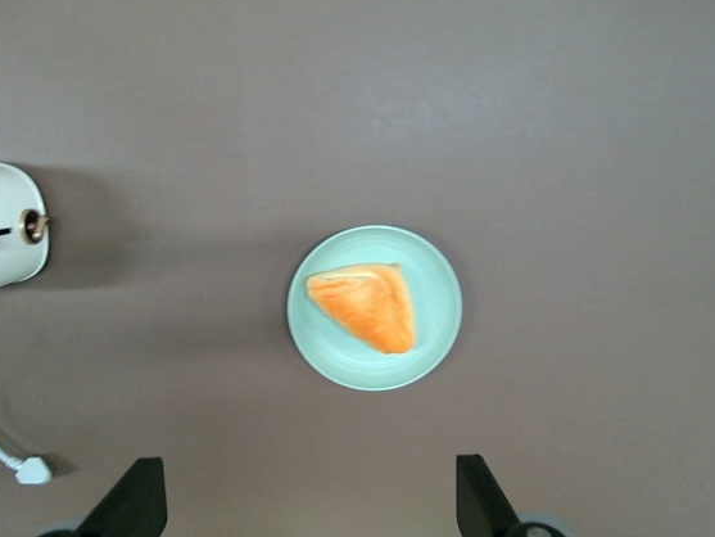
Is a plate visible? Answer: Yes
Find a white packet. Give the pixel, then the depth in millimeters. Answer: Not in this picture
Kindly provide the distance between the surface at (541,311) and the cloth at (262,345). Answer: Not in view
